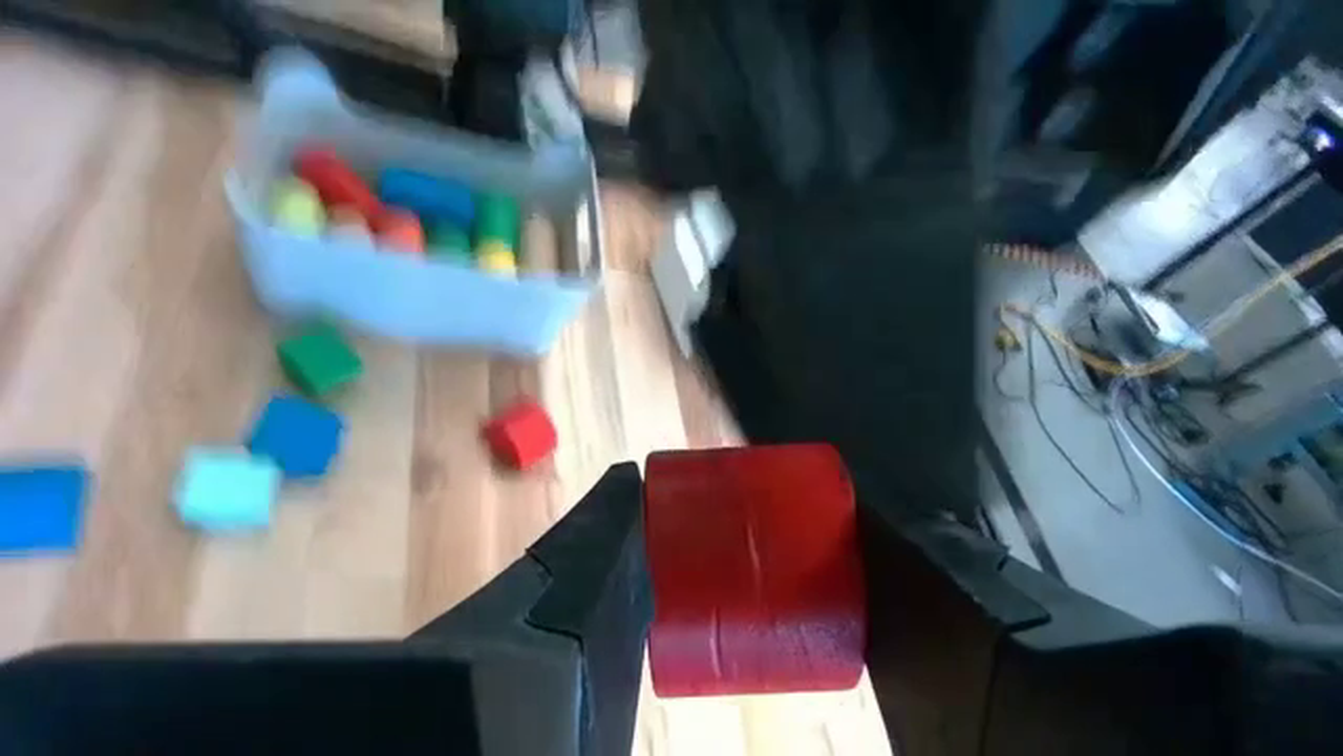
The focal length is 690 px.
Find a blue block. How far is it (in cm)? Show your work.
Location: (38, 490)
Opposite edges: (45, 467), (45, 551)
Apparent size = 551 − 467 = 84 px
True size ≈ 3.5 cm
Distance from the camera = focal length × true size / apparent size = 690 × 3.5 / 84 = 28.8 cm
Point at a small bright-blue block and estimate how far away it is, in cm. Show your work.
Location: (301, 429)
Opposite edges: (258, 418), (335, 456)
Apparent size = √((335 − 258)² + (456 − 418)²) = 86 px
True size ≈ 4.0 cm
Distance from the camera = focal length × true size / apparent size = 690 × 4.0 / 86 = 32.1 cm
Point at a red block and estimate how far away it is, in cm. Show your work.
Location: (758, 631)
Opposite edges: (751, 447), (759, 692)
Apparent size = √((759 − 751)² + (692 − 447)²) = 245 px
True size ≈ 3.4 cm
Distance from the camera = focal length × true size / apparent size = 690 × 3.4 / 245 = 9.6 cm
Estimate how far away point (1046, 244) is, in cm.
320.0
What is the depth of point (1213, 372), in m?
2.892
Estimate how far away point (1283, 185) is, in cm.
267.5
